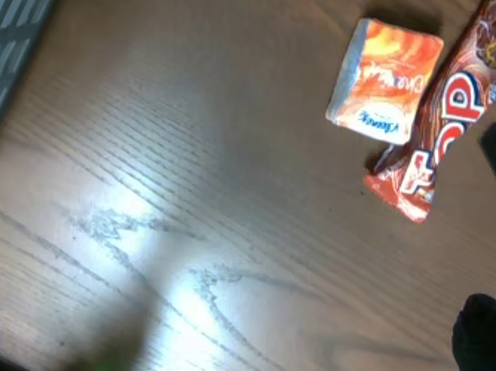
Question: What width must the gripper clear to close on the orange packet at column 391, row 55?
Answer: I'd put it at 55 millimetres.

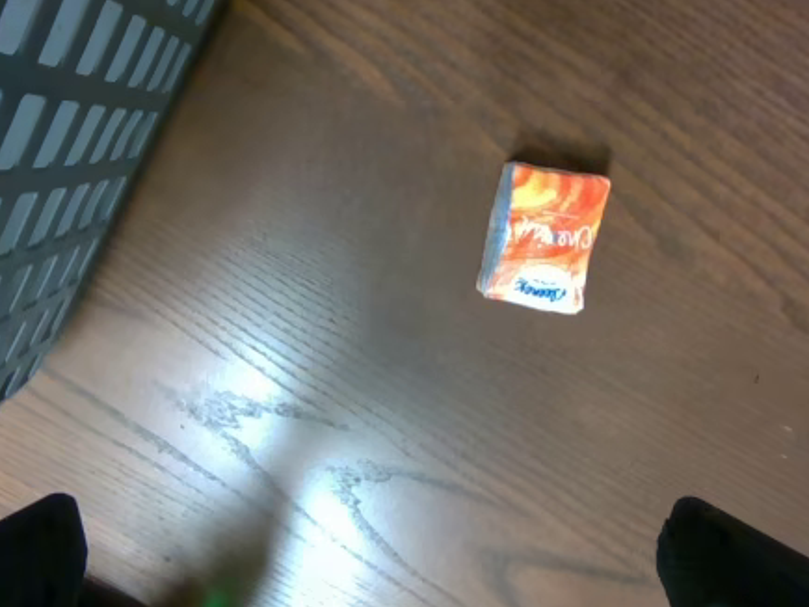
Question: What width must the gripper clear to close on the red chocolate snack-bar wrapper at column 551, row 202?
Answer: I'd put it at 55 millimetres.

